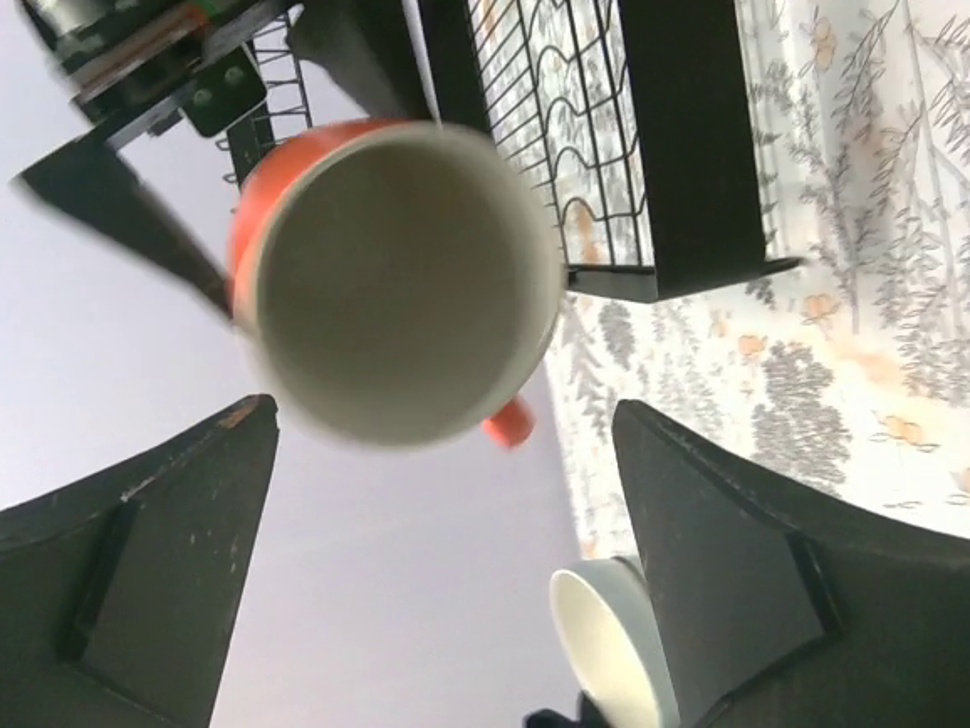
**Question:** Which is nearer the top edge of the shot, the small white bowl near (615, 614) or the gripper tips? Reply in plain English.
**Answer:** The gripper tips are nearer the top of the shot than the small white bowl near (615, 614).

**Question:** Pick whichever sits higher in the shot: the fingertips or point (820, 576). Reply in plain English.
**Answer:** The fingertips are higher in the shot.

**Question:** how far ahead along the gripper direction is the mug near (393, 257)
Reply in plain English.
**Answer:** The axial distance from the jaws to the mug near (393, 257) is 2.5 inches.

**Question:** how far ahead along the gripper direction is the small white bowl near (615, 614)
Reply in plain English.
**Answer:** The axial distance from the jaws to the small white bowl near (615, 614) is 1.6 inches.

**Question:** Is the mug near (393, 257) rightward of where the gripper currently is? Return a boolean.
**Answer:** False

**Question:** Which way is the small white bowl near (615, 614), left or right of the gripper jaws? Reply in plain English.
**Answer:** From the hand's current position, the small white bowl near (615, 614) is to the right.

